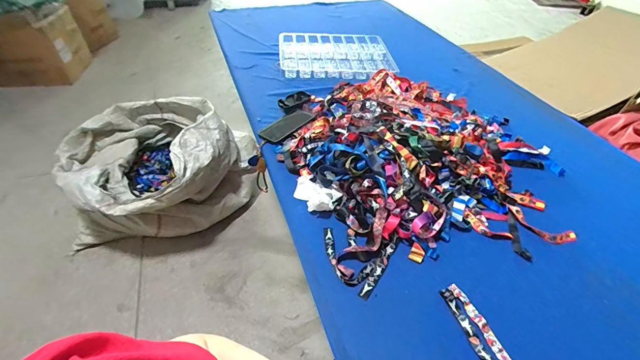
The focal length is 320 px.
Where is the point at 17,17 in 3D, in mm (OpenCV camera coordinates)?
(-1681, -902, 1786)

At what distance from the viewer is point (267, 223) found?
5.078ft

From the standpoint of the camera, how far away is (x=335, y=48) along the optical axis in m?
1.346

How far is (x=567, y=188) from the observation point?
32.97 inches

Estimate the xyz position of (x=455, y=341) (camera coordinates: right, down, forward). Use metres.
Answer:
(0.224, 0.266, 0.528)

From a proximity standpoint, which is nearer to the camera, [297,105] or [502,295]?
[502,295]

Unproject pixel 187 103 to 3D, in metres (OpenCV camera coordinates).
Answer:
(-0.620, -0.360, 1.502)

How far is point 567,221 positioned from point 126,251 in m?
1.607

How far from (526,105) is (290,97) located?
0.868 metres

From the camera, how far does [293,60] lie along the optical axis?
1.231 metres

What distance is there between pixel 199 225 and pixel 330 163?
943 mm

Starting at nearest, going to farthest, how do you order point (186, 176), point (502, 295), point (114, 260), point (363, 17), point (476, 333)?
point (476, 333)
point (502, 295)
point (186, 176)
point (114, 260)
point (363, 17)

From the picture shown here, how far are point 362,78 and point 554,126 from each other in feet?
2.228

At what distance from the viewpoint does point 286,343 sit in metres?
1.193

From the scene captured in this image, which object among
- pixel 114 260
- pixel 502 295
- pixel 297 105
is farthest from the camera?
pixel 114 260

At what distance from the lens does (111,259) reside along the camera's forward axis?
1372 mm

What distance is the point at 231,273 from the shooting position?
135.3 centimetres

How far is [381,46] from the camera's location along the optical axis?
138.2cm

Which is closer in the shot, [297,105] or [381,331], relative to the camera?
[381,331]

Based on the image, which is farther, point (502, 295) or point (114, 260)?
point (114, 260)

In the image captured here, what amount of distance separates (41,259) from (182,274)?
0.570 meters

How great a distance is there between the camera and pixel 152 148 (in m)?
1.606

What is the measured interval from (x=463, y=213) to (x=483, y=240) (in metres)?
0.068
